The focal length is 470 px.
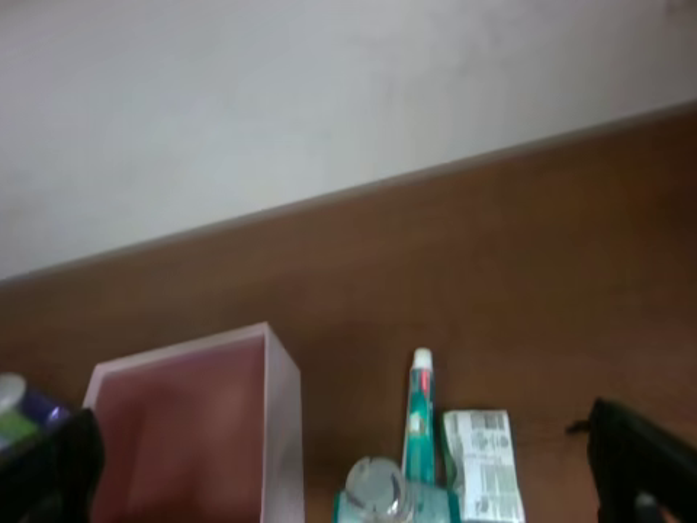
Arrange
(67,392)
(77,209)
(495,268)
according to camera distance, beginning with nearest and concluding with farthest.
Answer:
(495,268), (67,392), (77,209)

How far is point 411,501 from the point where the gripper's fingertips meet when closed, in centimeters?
18.1

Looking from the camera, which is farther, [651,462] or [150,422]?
[150,422]

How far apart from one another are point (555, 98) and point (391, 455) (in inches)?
19.18

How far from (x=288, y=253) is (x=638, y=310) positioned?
406 mm

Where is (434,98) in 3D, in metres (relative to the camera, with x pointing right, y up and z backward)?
(0.111, 0.210, -0.610)

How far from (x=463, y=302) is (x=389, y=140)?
263 millimetres

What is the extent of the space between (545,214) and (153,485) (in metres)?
0.521

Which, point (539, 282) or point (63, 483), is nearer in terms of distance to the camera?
point (63, 483)

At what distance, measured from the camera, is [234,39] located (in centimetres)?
54.7

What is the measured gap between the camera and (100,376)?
18.41 inches

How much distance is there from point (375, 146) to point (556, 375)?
1.245 ft

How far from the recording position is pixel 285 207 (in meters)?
0.718

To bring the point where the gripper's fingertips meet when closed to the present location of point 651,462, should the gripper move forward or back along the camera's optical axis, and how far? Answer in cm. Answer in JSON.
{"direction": "back", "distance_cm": 1.7}

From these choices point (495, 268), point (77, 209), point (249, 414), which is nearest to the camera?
point (249, 414)

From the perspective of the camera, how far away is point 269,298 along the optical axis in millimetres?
597

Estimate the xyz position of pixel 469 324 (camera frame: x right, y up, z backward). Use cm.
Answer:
(12.4, -6.5, -49.1)

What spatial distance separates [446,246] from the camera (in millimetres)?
574

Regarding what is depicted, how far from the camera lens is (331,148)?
661 millimetres

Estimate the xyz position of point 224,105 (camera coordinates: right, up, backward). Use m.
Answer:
(-0.163, 0.204, -0.607)

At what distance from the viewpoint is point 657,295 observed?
1.497 feet

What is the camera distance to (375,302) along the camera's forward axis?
54.4cm

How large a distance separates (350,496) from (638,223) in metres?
0.449

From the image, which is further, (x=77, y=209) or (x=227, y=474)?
(x=77, y=209)

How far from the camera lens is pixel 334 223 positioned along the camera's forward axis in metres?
0.659

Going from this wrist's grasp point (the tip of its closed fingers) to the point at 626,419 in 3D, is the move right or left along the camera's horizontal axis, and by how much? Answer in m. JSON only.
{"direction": "right", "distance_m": 0.054}

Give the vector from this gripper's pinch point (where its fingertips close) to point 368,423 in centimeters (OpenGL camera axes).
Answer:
(2.3, -11.9, -35.3)
